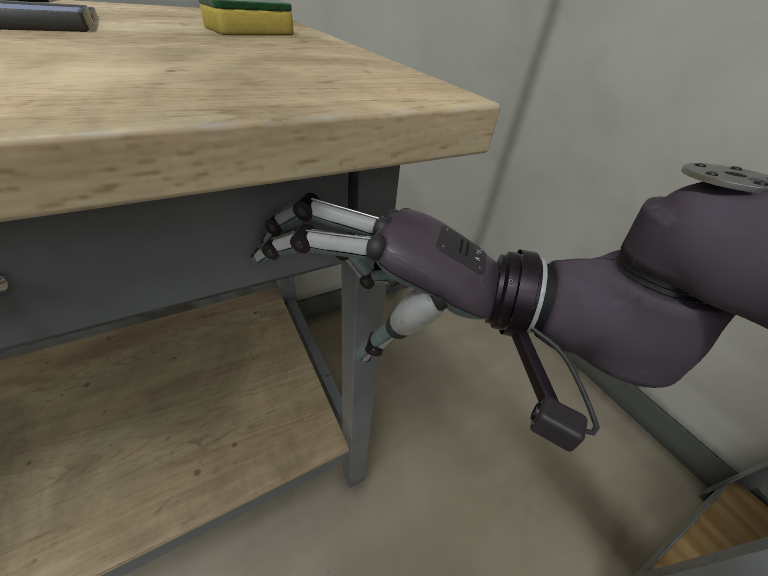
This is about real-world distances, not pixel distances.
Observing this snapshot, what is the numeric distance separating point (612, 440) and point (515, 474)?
34.4 cm

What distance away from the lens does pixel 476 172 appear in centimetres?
122.7

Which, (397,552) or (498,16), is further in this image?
(498,16)

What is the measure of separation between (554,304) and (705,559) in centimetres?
69.1

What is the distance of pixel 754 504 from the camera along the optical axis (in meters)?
0.81

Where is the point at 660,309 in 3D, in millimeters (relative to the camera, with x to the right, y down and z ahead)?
(162, 13, 197)

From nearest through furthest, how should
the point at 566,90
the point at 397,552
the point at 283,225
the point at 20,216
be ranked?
the point at 20,216 → the point at 283,225 → the point at 397,552 → the point at 566,90

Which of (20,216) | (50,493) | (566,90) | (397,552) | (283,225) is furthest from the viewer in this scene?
(566,90)

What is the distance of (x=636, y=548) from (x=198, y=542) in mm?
1029

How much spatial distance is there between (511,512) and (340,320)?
0.79 metres

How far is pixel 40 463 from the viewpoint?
0.63 meters

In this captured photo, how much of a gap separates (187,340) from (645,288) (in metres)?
0.94

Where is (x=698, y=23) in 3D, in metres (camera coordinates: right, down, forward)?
(0.666, -0.560, 0.715)

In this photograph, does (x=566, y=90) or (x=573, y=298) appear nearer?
(x=573, y=298)

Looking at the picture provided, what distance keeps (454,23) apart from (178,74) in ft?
2.85

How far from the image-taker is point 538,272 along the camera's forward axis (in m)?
0.23

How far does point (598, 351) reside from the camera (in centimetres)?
22.6

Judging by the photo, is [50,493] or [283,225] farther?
[50,493]

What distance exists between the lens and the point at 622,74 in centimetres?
85.8

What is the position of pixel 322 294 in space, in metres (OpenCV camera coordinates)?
(-0.225, 0.024, 1.232)

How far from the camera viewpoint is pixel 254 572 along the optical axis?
72.6cm

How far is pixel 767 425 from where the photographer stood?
792mm

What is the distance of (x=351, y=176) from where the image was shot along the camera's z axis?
0.32 m
